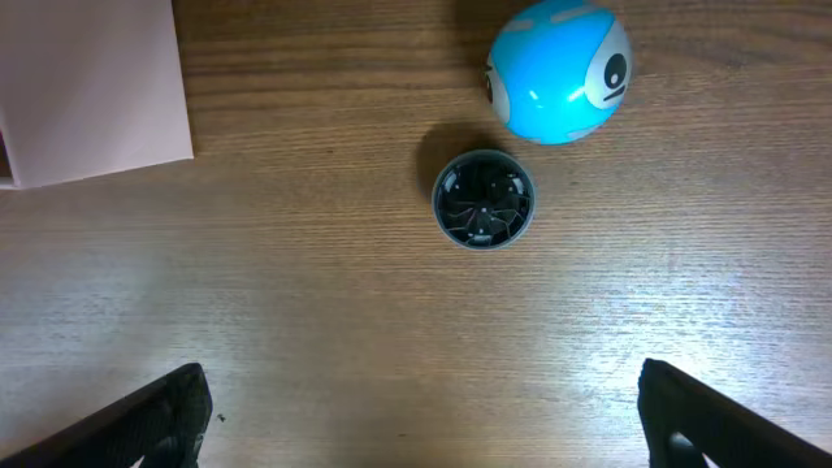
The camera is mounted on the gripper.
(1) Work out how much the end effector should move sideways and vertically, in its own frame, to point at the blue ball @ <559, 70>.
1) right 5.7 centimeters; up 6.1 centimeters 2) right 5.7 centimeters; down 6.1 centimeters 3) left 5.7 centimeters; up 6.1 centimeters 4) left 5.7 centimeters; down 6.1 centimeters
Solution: 1
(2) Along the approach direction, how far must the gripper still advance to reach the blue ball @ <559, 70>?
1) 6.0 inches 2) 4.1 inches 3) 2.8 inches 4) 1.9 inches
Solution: 2
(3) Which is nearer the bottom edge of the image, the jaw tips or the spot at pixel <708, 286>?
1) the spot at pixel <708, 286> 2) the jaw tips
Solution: 2
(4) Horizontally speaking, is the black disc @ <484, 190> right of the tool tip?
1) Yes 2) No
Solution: 1
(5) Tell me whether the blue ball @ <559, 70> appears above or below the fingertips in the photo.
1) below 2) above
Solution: 2
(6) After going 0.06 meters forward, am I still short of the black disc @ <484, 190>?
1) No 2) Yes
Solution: 2
